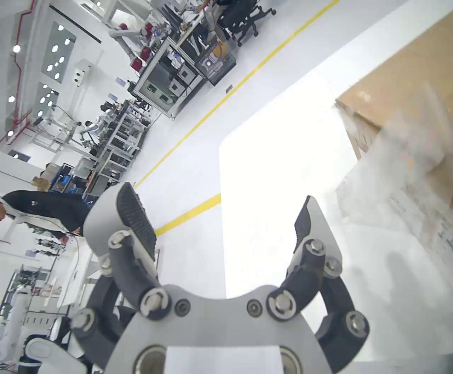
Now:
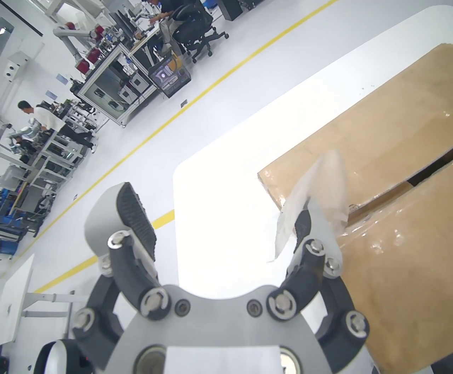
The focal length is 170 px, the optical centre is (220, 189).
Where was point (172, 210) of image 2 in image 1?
[219, 194]
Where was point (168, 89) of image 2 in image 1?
[214, 77]
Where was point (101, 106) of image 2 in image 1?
[153, 101]
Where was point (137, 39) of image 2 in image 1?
[183, 30]
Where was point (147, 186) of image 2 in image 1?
[194, 172]
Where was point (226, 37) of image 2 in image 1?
[273, 13]
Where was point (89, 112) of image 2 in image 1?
[144, 109]
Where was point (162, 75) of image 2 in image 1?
[208, 63]
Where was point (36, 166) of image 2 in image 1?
[102, 158]
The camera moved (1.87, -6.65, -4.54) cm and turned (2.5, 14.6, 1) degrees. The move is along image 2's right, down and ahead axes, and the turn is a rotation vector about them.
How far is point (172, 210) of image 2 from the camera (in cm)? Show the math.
In image 1: (219, 194)
Lens distortion: small
Corrected for the turn = (219, 194) rotated by (-2.5, -14.6, -1) degrees = (175, 202)
Parallax in y = 202 − 210 = -8 px, too small to triangulate
Depth by eye ≈ 149.1 cm
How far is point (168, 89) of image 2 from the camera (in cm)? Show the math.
In image 1: (214, 77)
Lens distortion: small
Corrected for the turn = (214, 77) rotated by (-2.5, -14.6, -1) degrees = (168, 83)
Parallax in y = 83 − 89 = -6 px, too small to triangulate
Depth by eye ≈ 255.6 cm
